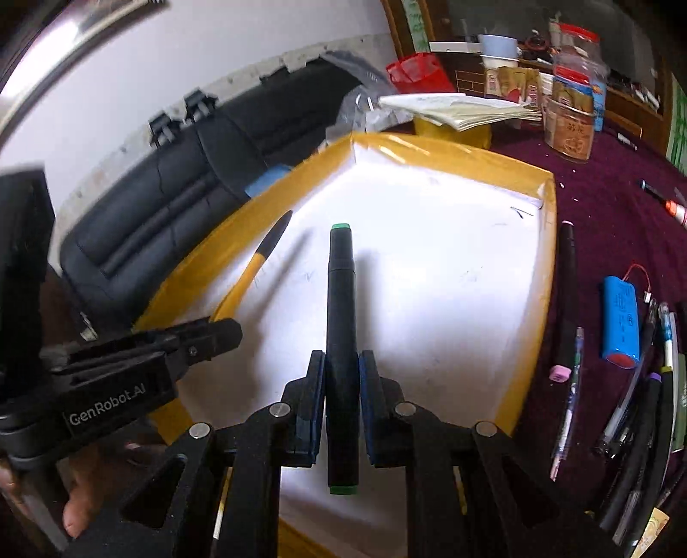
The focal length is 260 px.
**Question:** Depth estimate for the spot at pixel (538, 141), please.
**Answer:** Approx. 27.3 centimetres

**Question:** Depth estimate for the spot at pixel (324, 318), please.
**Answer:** Approx. 17.3 centimetres

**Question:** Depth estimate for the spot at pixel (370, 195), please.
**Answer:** Approx. 24.6 centimetres

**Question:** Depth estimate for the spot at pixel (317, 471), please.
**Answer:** Approx. 11.4 centimetres

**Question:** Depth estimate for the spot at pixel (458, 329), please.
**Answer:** Approx. 14.7 centimetres

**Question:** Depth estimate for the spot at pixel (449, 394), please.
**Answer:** Approx. 12.5 centimetres

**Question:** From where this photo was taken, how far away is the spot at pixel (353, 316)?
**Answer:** Approx. 13.0 centimetres

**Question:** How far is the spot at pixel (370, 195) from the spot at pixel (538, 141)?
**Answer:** Approx. 30.6 centimetres

